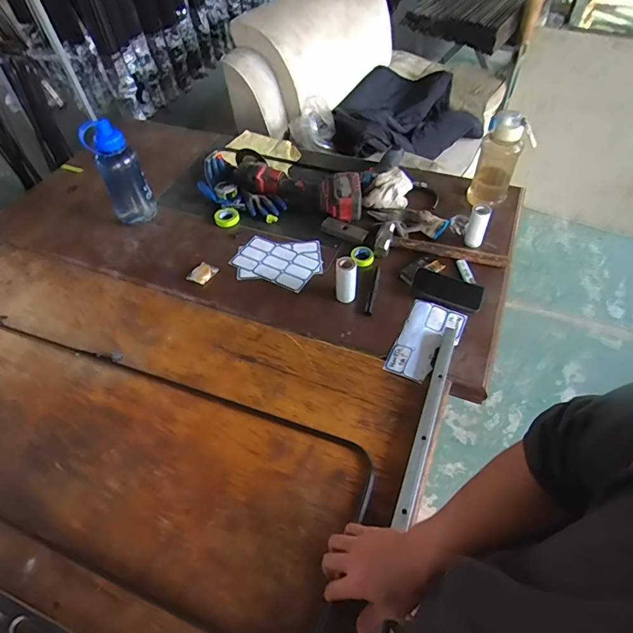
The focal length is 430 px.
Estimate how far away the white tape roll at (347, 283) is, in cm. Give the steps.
Endpoints: (346, 256), (346, 303)
True span ≈ 10.6 cm
Apparent span = 303 - 256 = 47 px
Depth = focal length × true span / apparent span = 430 × 10.6 / 47 = 97.0 cm
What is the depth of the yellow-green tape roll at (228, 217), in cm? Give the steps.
Endpoints: (213, 217), (240, 217)
True span ≈ 7.2 cm
Apparent span = 240 - 213 = 27 px
Depth = focal length × true span / apparent span = 430 × 7.2 / 27 = 114.7 cm
